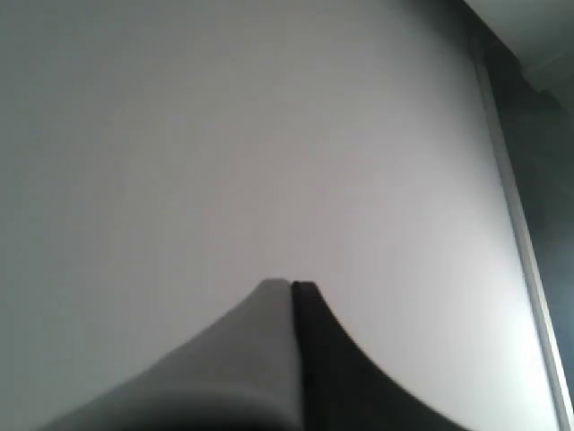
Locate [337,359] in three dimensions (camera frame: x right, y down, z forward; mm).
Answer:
(9, 29, 78)

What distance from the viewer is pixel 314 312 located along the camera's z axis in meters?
0.096

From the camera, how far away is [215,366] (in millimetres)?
77

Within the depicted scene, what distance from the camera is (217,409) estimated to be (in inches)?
2.49

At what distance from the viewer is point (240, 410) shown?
6.2 cm

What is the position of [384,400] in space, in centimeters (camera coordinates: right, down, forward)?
(1.5, 3.0, 6.5)

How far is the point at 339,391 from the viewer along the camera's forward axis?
0.068 meters

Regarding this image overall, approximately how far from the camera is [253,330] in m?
0.089

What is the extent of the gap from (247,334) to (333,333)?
0.017 m

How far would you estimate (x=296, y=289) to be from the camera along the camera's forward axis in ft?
0.357

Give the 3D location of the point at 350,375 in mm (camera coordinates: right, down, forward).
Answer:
(11, 29, 73)

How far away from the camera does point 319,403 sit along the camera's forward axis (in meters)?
0.066

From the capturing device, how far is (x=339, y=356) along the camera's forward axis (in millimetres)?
79
